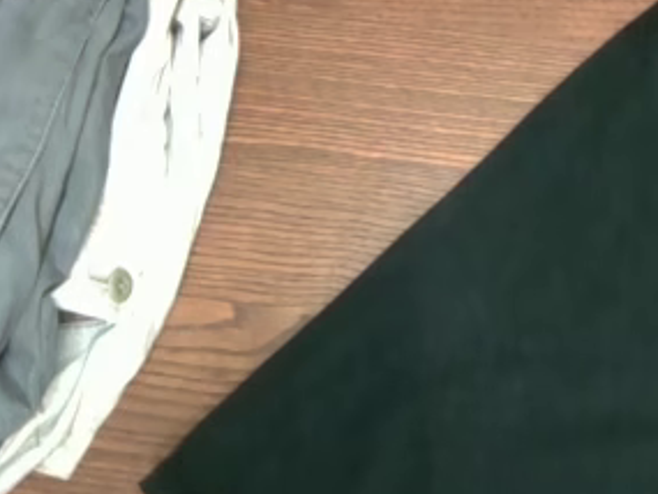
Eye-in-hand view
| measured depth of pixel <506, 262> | 16 inches |
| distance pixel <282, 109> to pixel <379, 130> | 2 inches |
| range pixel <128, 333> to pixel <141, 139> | 4 inches |
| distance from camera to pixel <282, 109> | 17 inches |
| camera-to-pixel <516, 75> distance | 17 inches |
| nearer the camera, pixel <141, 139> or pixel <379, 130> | pixel <141, 139> |
